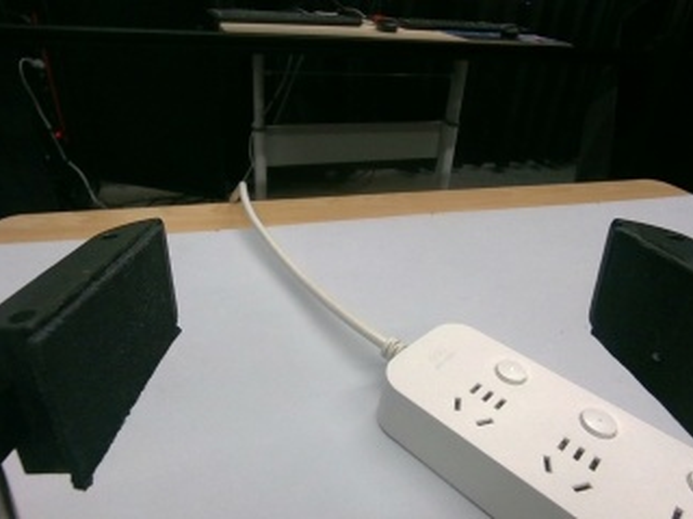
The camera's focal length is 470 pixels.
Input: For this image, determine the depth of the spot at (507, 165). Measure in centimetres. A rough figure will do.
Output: 274cm
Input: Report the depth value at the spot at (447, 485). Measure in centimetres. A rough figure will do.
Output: 21cm
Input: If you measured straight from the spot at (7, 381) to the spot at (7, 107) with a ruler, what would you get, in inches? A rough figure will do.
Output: 61in
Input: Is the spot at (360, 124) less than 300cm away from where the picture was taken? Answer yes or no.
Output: yes
